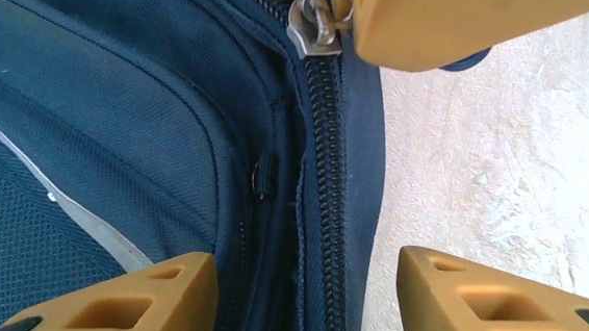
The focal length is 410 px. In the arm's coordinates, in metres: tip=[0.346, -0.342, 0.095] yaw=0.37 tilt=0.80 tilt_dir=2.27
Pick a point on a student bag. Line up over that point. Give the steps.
Student bag: pixel (127, 79)
Spot straight below the gripper: (303, 266)
Gap right in the image ≈ -0.051 m
Gap up in the image ≈ 0.050 m
Image right, in the arm's axes = (cos(yaw), sin(yaw)) = (cos(0.37), sin(0.37)) = (0.932, 0.362)
Image up, in the arm's axes = (-sin(yaw), cos(yaw)) = (-0.362, 0.932)
Move = gap right * image right + gap up * image up = -0.051 * (0.932, 0.362) + 0.050 * (-0.362, 0.932) = (-0.066, 0.028) m
Goal = tip + move = (0.346, -0.342) + (-0.066, 0.028) = (0.280, -0.314) m
Length of the move = sqrt((-0.066)^2 + 0.028^2) = 0.072 m
Lined up before the move (within 0.02 m)? 0.072 >= 0.02, so no
